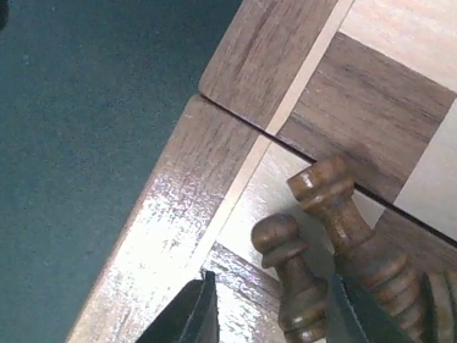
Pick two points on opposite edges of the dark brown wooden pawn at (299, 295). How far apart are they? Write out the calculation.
Physical size: about 2.8 cm
Endpoints: (273, 215), (315, 341)
Size in pixels = sqrt((315 - 273)^2 + (341 - 215)^2) = 133 px
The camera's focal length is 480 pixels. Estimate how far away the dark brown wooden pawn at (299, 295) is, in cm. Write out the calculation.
Distance = focal length * physical size / size in pixels = 480 * 2.8 / 133 = 10.1 cm
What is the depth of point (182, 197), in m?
0.12
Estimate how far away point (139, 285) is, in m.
0.12
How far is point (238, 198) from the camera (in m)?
0.12
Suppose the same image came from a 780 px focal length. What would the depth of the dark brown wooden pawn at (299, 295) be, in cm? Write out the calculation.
Distance = focal length * physical size / size in pixels = 780 * 2.8 / 133 = 16.4 cm
